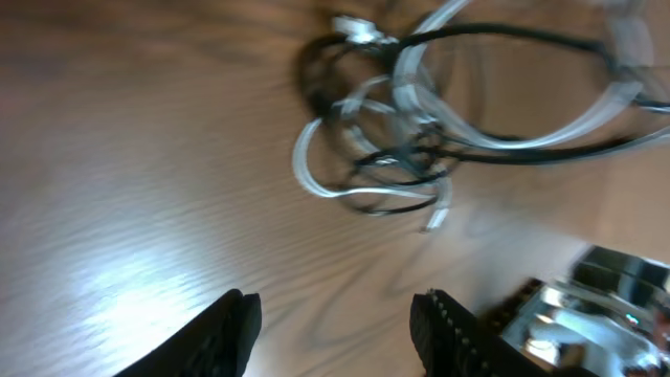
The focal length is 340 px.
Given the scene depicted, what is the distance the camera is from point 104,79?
0.165 m

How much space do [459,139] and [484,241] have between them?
0.537 ft

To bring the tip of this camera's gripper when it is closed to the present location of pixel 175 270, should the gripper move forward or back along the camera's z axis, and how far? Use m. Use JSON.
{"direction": "forward", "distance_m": 0.111}

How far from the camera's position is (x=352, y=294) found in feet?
1.022

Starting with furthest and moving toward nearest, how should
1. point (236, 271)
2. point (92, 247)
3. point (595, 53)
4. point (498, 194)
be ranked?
point (595, 53)
point (498, 194)
point (236, 271)
point (92, 247)

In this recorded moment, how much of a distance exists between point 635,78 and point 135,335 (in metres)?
0.921

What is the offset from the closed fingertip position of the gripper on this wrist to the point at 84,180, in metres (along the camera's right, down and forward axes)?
(-0.126, -0.038, 0.074)

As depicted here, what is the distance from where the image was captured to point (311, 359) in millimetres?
296

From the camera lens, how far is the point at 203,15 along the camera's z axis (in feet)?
0.612

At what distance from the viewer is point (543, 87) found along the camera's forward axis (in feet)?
1.529

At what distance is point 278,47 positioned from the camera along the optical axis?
0.715 ft

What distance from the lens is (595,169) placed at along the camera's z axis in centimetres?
69.6

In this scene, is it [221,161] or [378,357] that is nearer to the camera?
[221,161]

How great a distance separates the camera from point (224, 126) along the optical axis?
0.207m

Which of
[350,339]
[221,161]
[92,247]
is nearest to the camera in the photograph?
[92,247]

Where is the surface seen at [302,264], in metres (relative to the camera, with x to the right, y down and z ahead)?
(-0.028, 0.059, 0.267)

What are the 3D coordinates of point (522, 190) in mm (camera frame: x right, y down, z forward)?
(270, 2, 493)

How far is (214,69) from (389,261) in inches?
9.17

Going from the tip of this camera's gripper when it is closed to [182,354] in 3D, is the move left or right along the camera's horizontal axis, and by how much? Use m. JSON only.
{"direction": "left", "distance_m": 0.027}

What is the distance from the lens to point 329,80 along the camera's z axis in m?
0.247

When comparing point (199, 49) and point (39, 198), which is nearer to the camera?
point (39, 198)

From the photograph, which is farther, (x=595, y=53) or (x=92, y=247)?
(x=595, y=53)

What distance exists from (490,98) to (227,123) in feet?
1.009

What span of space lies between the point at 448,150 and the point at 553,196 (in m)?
0.341

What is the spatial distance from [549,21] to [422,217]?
0.320 metres

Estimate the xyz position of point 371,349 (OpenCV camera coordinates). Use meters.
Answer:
(0.034, 0.164, 0.346)

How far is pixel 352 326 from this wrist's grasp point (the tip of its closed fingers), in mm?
245
